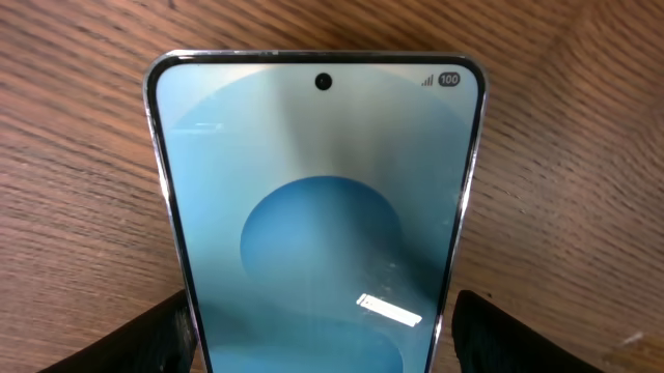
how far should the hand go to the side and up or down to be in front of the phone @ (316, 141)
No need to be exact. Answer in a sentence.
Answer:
2 millimeters left and 49 millimeters up should do it.
